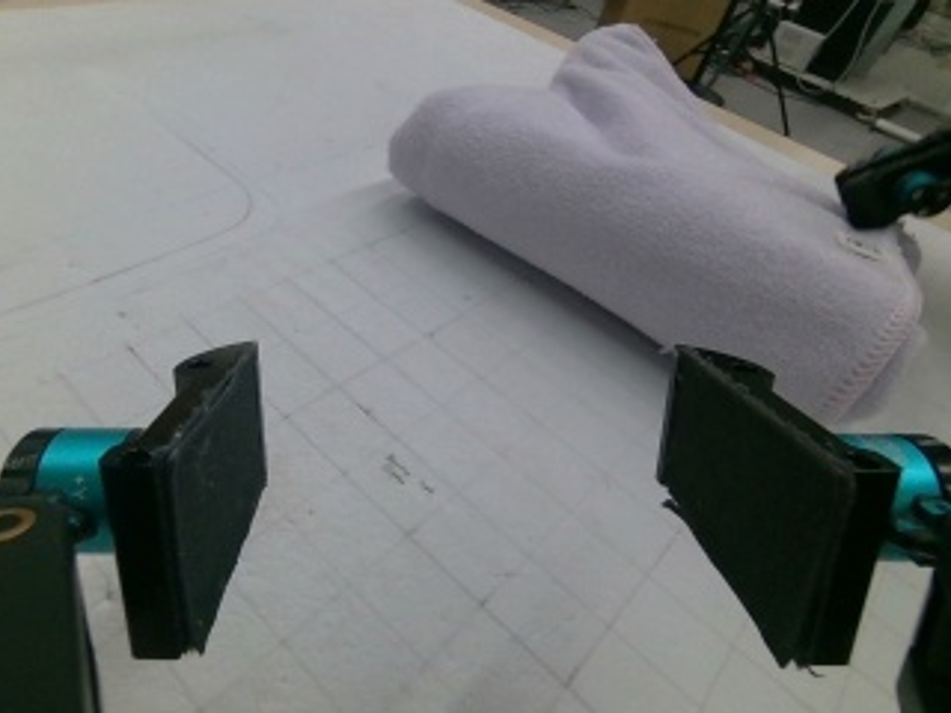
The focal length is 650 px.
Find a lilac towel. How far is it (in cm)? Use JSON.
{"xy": [586, 170], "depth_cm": 22.6}
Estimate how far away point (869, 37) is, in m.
2.837
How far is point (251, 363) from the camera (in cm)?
9.7
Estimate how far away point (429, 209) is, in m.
0.276
